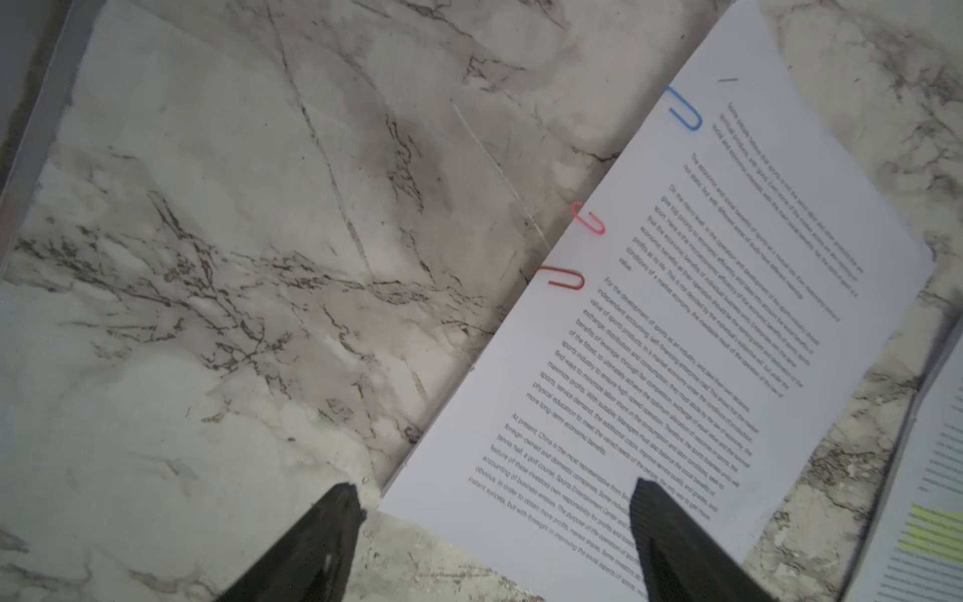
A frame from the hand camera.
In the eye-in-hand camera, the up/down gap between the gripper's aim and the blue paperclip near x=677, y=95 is 10.1 centimeters up.
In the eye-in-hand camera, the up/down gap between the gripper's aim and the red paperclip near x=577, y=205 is 5.2 centimeters up.
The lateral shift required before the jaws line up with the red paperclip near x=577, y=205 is 4.8 centimeters to the right.
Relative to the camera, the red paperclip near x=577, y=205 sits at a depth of 17.7 centimeters.
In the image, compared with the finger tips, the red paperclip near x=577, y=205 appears higher.
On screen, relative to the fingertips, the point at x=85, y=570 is lower.
